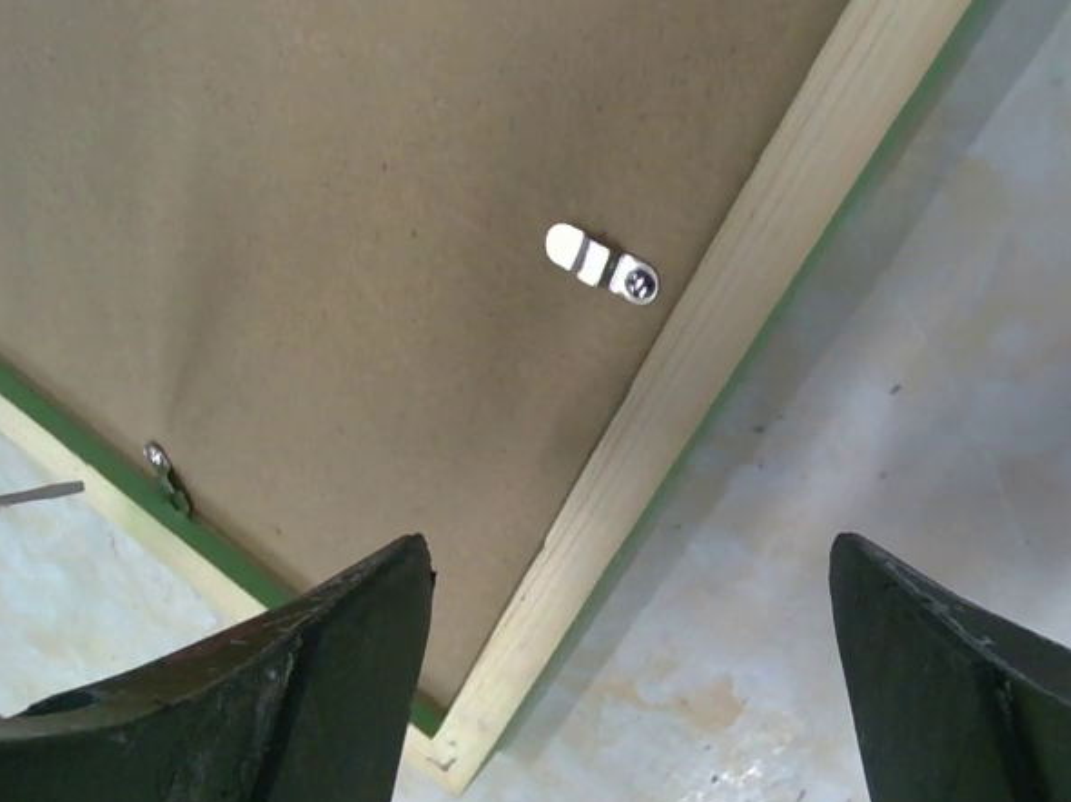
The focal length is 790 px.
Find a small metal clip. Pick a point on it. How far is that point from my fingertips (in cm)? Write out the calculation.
Where the fingertips would meet: at (631, 549), depth ≈ 14.9 cm
Small metal clip: at (574, 249), depth ≈ 15.3 cm
Forward = object depth - fingertip depth = 15.3 - 14.9 = 0.4 cm
Right of the fingertips ≈ -1.1 cm
Down from the fingertips ≈ -5.8 cm
Straight-line distance = √(forward² + right² + down²) = √(0.4² + (-1.1)² + (-5.8)²) = 5.9 cm
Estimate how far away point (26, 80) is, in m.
0.193
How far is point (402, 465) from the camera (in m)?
0.192
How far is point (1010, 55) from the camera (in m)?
0.123
